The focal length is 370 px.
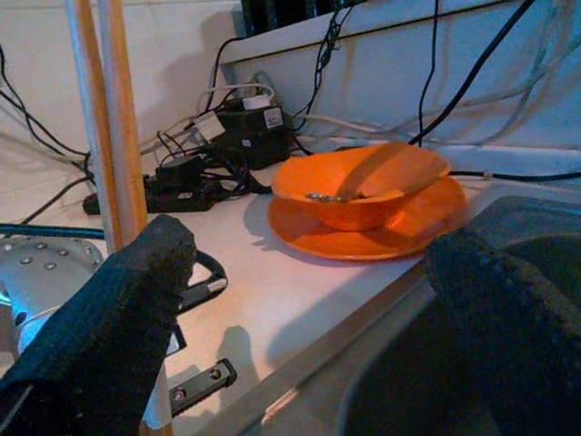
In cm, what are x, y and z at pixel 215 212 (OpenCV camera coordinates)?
(-10.7, -0.3, 52.7)

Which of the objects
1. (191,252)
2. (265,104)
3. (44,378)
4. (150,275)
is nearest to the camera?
(44,378)

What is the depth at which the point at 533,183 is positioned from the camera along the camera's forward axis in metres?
0.415

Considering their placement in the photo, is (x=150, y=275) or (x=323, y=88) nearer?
(x=150, y=275)

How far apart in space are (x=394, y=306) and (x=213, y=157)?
422 mm

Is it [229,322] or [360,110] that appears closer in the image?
[229,322]

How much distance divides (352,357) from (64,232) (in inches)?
7.56

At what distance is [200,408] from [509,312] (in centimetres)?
20.4

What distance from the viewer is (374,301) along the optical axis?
281 mm

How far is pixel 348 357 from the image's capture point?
0.769 feet

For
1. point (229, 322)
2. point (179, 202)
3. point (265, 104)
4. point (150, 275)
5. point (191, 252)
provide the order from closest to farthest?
point (150, 275), point (191, 252), point (229, 322), point (179, 202), point (265, 104)

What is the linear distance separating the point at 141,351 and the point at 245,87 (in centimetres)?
76.0

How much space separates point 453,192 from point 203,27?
25.83 inches

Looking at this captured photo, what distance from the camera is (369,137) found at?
581 mm

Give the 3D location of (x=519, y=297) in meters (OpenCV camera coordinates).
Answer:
(0.044, 0.016, 0.067)

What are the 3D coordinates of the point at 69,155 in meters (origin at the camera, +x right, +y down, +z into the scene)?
(-0.404, -0.108, 0.659)

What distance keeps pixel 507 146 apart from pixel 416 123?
11.9 centimetres

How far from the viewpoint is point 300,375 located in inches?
8.84

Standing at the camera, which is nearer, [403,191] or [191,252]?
[191,252]

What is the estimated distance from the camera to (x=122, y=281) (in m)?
0.068

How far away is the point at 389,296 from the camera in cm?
28.4

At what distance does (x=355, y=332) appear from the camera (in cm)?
25.3

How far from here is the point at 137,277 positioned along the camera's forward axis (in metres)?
0.070
